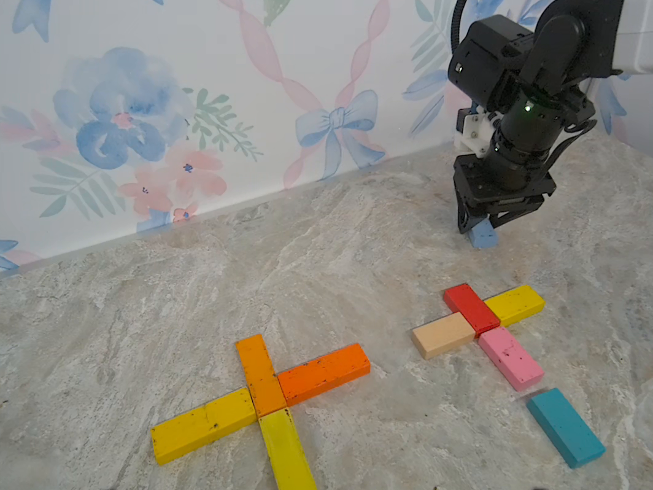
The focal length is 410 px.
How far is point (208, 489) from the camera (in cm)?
34.3
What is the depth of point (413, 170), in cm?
67.5
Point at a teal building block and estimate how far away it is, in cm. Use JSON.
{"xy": [553, 412], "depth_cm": 36.5}
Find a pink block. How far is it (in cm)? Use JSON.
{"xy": [516, 363], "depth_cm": 40.1}
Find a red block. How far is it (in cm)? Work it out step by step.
Pixel: (463, 299)
Edges: (452, 288), (488, 329)
Size in the image = √((488 - 452)² + (329 - 288)²) = 55 px
Real size ≈ 5.8 cm
Distance = focal length × real size / size in the image = 410 × 5.8 / 55 = 43.2 cm
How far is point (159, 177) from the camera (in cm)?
58.3
